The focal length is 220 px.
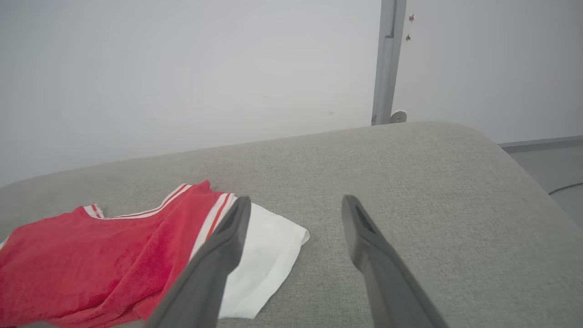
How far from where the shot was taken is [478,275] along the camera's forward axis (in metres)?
0.196

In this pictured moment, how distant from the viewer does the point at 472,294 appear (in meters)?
0.186

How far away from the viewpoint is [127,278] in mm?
195

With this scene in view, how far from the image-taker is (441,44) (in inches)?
20.80

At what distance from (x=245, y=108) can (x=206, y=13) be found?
0.649 ft

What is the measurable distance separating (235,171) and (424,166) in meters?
0.274

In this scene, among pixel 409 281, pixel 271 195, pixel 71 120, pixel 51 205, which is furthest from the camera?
pixel 71 120

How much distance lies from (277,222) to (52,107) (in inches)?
25.24

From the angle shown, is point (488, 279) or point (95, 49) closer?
point (488, 279)

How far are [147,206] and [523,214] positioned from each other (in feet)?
1.531

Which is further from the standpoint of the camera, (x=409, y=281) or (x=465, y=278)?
(x=465, y=278)

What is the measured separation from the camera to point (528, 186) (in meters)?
0.263

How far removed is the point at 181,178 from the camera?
0.357m

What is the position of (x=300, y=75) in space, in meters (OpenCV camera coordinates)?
(0.020, -0.193, 0.489)

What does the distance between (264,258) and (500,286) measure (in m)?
0.212

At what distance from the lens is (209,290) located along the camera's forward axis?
0.208ft

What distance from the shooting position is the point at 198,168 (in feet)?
1.221

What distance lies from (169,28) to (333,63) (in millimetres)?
329

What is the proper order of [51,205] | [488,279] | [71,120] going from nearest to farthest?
[488,279]
[51,205]
[71,120]

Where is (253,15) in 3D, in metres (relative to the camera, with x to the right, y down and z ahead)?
(-0.071, -0.276, 0.413)

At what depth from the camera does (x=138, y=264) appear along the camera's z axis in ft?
0.662

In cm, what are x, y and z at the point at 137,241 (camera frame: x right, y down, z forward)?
(-15.5, 7.9, 22.4)

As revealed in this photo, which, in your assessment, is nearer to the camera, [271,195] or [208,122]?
[271,195]
